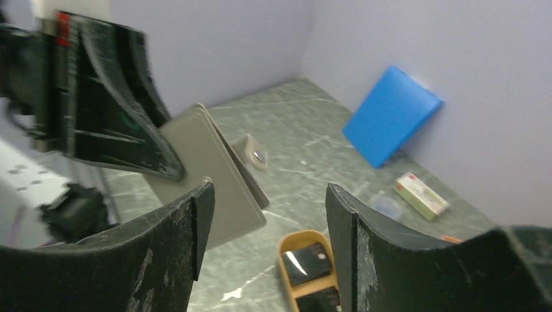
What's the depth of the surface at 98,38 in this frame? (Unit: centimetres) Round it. 18 cm
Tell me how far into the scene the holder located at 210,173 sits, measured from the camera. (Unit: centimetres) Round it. 22 cm
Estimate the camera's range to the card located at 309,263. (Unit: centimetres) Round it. 53 cm
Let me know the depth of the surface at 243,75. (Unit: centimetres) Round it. 89 cm
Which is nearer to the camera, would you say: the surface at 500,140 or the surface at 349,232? the surface at 349,232
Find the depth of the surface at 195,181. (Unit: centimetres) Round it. 22 cm
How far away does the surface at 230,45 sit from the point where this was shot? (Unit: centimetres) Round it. 80 cm
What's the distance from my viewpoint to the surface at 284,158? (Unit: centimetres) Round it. 75 cm
